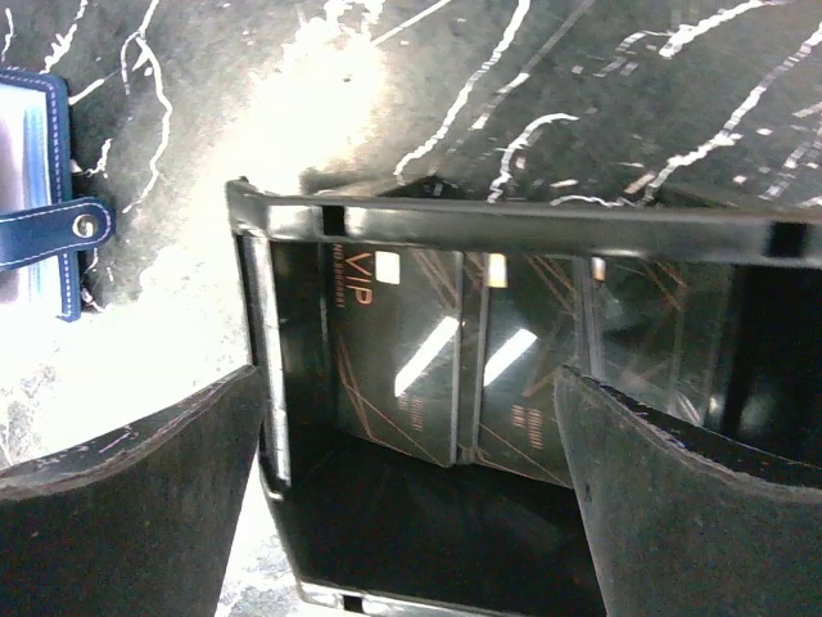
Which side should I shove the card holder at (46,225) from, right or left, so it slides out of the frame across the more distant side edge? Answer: Left
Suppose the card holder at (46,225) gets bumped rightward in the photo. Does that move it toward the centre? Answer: Yes
